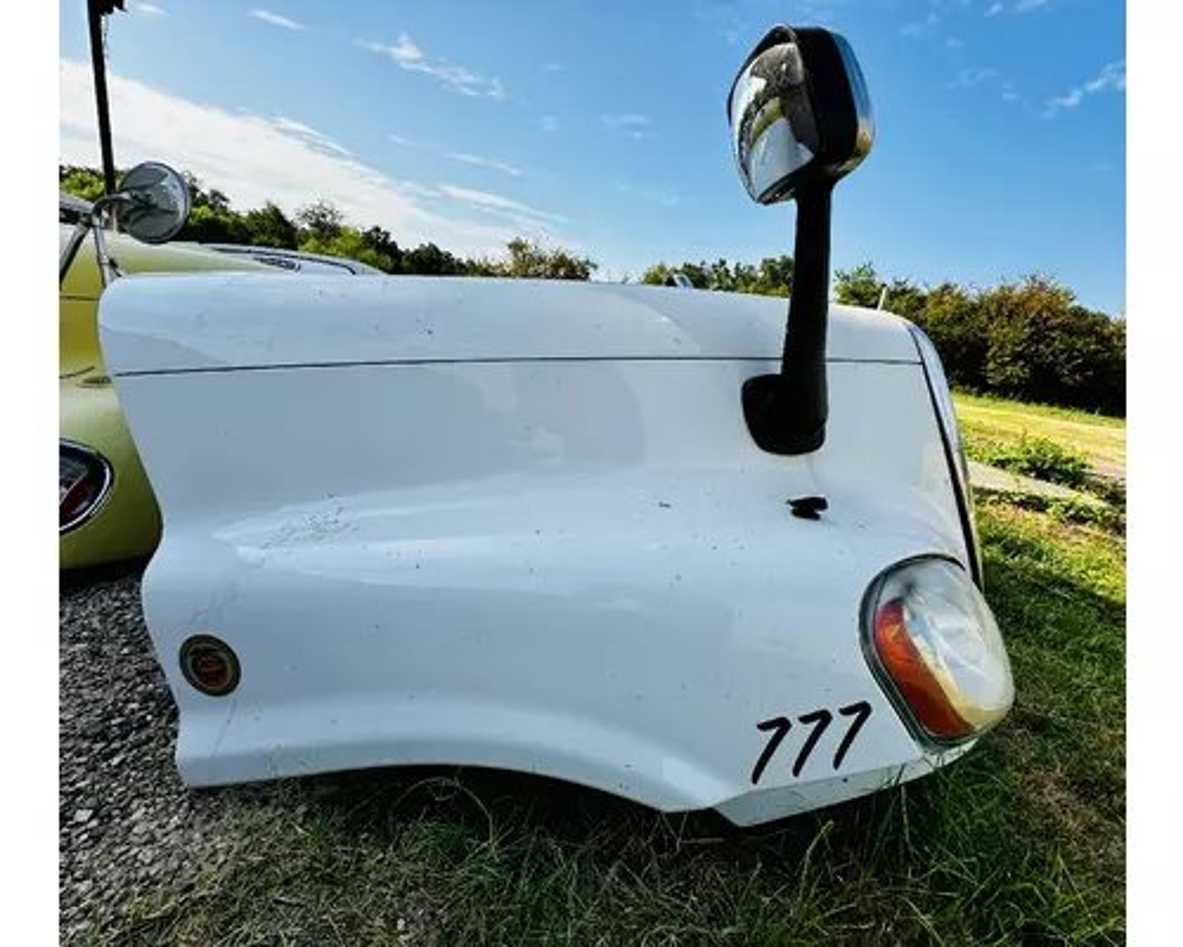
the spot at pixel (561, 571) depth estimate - 1.45m
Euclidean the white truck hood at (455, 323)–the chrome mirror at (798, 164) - 0.69m
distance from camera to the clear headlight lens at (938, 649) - 1.43m
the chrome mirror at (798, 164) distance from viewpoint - 1.43m
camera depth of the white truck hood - 1.59m
